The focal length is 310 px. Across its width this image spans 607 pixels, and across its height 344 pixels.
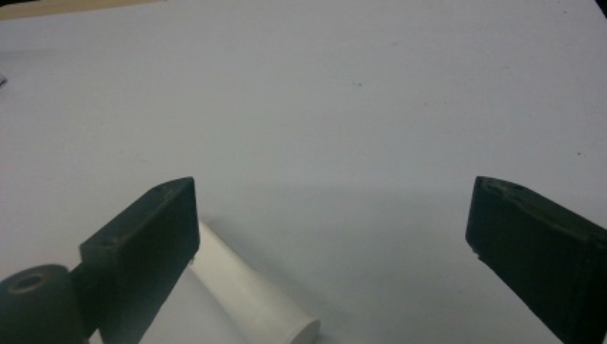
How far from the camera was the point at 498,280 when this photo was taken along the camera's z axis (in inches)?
5.28

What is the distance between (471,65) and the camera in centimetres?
21.1

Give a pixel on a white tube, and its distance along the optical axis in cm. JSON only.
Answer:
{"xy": [251, 297], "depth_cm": 13.3}

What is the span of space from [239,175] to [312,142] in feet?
0.169

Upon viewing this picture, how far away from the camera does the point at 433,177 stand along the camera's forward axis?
0.558 feet

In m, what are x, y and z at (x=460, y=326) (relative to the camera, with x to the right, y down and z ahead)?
(0.065, 0.064, 0.128)

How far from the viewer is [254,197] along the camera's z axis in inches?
7.40

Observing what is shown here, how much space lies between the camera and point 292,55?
0.853ft

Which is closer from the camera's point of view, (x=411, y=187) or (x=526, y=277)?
(x=526, y=277)

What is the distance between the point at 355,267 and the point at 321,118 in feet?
0.342

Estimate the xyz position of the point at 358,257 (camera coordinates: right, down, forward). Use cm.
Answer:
(2.8, 4.2, 15.4)

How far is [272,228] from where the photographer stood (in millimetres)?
173

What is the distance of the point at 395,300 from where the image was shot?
139 millimetres

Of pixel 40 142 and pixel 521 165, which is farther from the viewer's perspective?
pixel 40 142

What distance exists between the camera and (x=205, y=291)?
0.159 m

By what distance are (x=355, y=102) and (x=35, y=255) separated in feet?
0.759

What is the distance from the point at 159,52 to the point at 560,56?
33.3 cm

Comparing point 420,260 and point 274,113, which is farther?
point 274,113
